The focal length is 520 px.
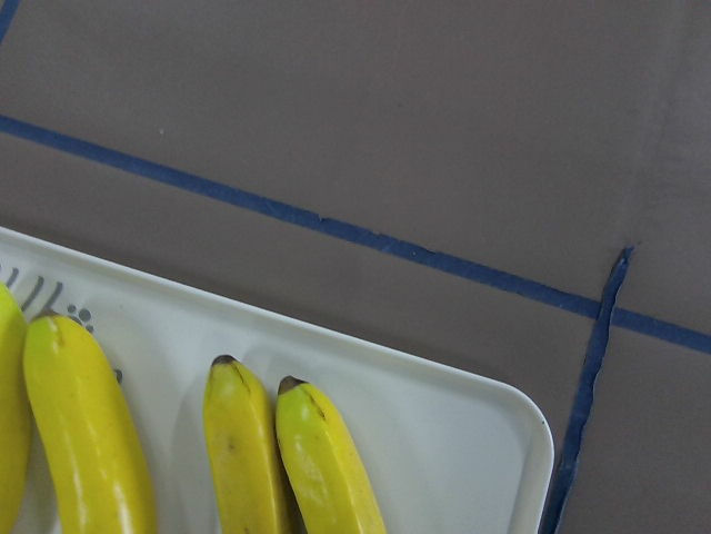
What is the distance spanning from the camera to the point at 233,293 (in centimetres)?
29.4

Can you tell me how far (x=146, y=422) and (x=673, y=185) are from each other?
1.059 feet

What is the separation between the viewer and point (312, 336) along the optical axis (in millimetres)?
283

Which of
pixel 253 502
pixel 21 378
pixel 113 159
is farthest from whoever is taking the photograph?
pixel 113 159

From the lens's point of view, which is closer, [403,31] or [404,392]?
[404,392]

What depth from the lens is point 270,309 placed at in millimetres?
291

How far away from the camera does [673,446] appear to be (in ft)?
0.886

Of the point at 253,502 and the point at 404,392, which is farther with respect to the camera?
the point at 404,392

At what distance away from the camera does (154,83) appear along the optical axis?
316 mm

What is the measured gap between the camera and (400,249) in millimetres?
293

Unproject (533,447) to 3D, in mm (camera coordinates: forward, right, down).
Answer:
(266, 92, 92)

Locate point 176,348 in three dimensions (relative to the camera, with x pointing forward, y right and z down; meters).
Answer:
(0.288, -0.100, 0.044)

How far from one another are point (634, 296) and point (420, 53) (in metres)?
0.186

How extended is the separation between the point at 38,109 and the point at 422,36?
240mm

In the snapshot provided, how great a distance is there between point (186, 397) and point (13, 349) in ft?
0.304

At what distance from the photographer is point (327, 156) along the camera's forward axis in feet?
0.996

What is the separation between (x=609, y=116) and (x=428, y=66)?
10.9 cm

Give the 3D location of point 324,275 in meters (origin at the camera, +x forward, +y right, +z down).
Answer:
(0.293, -0.018, 0.003)

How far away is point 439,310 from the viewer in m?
0.286

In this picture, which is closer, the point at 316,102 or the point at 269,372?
the point at 269,372

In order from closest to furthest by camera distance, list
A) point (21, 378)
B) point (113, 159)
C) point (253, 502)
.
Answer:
point (253, 502) < point (21, 378) < point (113, 159)

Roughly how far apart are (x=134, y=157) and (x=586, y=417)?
11.63 inches

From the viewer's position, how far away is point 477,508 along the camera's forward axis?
266 mm
